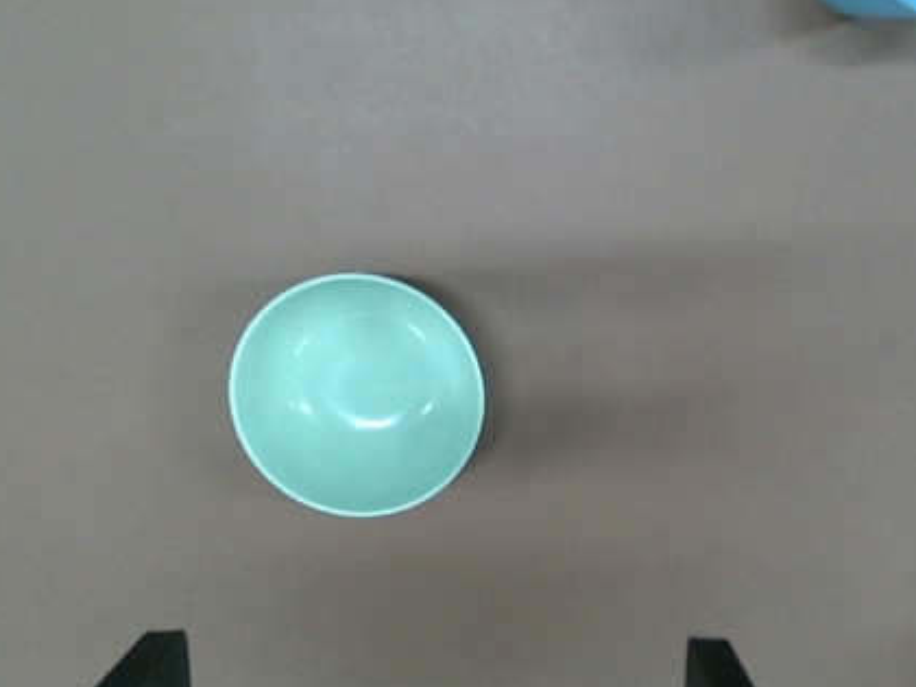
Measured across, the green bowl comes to 13.6 cm.
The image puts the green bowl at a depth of 49.3 cm.
